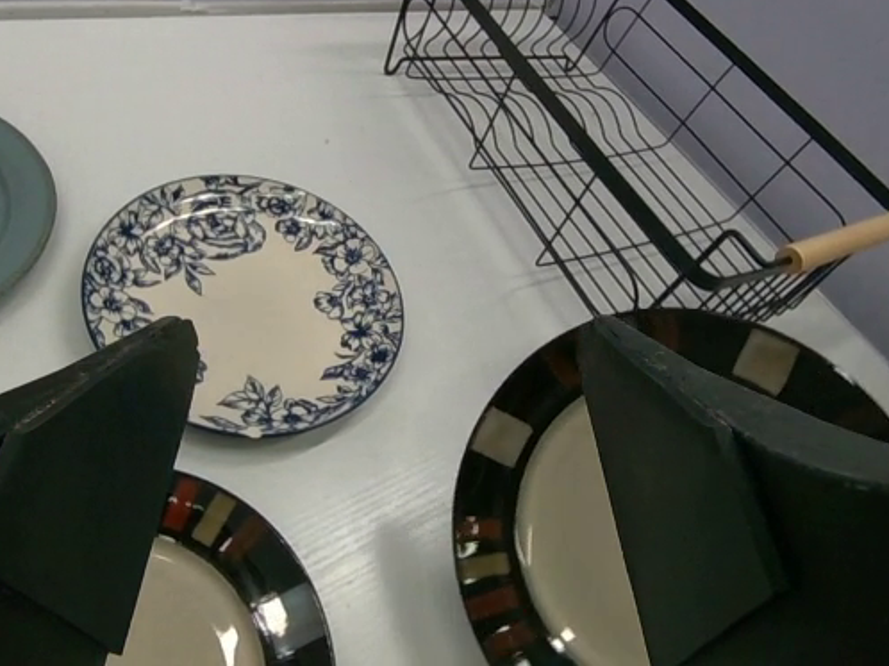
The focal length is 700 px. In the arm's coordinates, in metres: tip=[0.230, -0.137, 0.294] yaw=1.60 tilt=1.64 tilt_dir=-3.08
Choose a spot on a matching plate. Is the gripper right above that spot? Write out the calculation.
Matching plate: pixel (545, 586)
Spot straight below the gripper: (210, 655)
Error right in the picture ≈ 0.157 m
Error up in the picture ≈ 0.029 m
Picture right, in the arm's axes = (cos(yaw), sin(yaw)) = (cos(1.60), sin(1.60)) = (-0.029, 1.000)
Picture up, in the arm's axes = (-sin(yaw), cos(yaw)) = (-1.000, -0.029)
Move = error right × picture right + error up × picture up = 0.157 × (-0.029, 1.000) + 0.029 × (-1.000, -0.029) = (-0.034, 0.156) m
Target = tip + move = (0.230, -0.137) + (-0.034, 0.156) = (0.196, 0.019) m
Length of the move = √((-0.034)² + 0.156²) = 0.160 m
Lined up (within 0.02 m)? 0.160 ≥ 0.02, so no
